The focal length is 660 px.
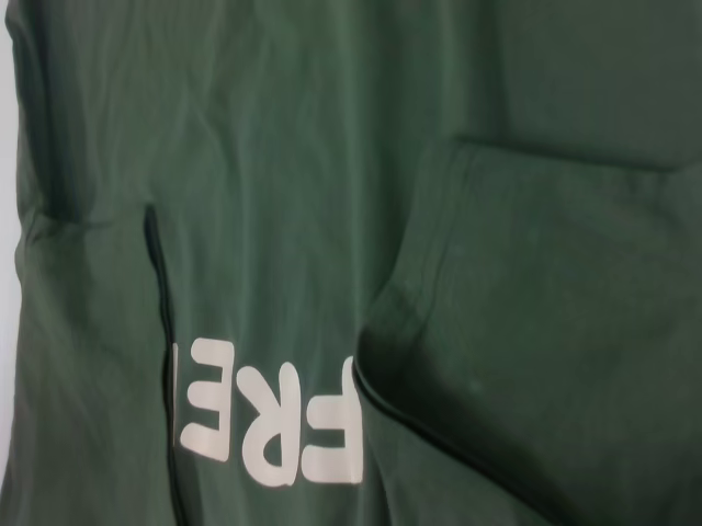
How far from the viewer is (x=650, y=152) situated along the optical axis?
0.619 feet

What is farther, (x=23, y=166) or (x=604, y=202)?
(x=23, y=166)

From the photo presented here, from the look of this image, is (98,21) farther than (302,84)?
Yes

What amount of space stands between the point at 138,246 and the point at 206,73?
0.094 metres

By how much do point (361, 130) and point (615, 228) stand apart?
4.09 inches

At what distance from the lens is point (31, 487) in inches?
15.00

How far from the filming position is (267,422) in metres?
0.282

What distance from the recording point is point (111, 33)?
1.275ft

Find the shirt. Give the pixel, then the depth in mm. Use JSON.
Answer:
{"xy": [274, 164], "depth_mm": 290}

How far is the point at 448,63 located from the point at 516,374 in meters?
0.110

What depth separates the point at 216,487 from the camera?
0.298m

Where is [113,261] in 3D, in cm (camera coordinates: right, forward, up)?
(-13.1, 35.9, 0.2)

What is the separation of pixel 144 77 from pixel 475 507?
0.918 feet

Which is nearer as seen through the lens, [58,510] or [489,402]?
[489,402]

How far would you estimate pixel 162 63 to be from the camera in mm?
352

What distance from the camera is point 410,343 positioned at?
0.759 ft

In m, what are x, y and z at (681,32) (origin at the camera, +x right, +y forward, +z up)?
(0.090, 0.185, 0.065)

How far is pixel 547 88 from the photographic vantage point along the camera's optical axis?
0.686 ft
